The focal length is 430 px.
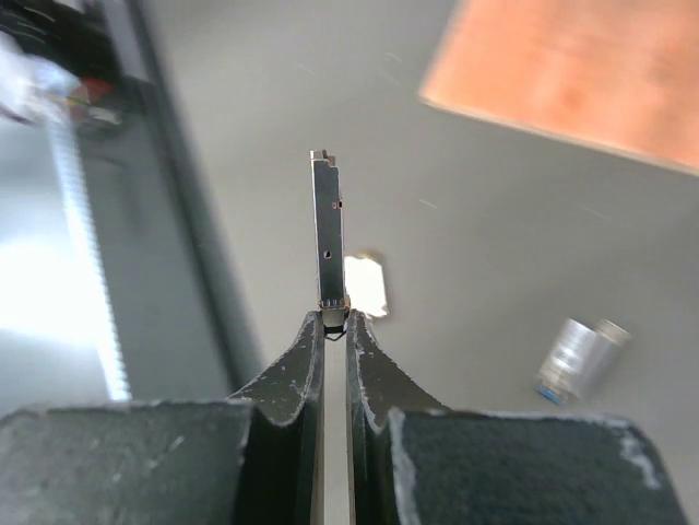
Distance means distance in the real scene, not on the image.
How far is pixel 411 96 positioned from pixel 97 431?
39.5cm

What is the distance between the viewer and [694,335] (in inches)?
11.33

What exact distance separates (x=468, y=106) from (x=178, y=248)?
12.17 inches

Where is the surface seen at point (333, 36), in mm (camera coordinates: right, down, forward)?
(-16, -228, 422)

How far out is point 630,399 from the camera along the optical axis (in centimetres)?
29.3

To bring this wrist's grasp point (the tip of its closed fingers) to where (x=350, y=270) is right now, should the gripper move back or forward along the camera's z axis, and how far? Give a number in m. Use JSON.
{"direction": "forward", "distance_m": 0.220}

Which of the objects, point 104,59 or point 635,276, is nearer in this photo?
point 635,276

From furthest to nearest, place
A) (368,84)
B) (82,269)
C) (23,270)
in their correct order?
(23,270) → (82,269) → (368,84)

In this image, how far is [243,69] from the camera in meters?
0.453

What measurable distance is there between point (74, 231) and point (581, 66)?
536 millimetres

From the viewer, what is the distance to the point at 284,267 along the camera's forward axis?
1.311ft

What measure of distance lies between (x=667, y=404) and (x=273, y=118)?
1.331 feet

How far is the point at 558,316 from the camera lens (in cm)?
31.6

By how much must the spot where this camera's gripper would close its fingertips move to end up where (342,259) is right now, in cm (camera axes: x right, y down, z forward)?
(0.2, -2.2, -1.5)

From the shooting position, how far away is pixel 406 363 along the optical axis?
347mm

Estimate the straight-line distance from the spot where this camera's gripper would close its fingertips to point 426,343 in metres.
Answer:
0.211

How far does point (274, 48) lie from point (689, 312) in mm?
433

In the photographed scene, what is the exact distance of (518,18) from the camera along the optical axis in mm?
352

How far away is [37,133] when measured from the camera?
21.33 inches

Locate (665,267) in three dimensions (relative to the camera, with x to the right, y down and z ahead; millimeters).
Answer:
(224, 1, 299)

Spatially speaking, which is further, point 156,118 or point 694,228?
point 156,118

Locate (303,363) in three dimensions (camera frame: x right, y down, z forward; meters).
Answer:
(-0.011, 0.022, 0.097)

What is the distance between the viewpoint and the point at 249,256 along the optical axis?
0.414 metres

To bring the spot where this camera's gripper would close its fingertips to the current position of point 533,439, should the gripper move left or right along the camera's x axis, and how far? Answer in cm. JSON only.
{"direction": "right", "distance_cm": 1.8}

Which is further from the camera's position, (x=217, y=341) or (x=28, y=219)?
(x=28, y=219)

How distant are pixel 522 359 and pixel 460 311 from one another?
58 millimetres

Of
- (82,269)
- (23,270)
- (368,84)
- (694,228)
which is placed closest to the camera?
(694,228)
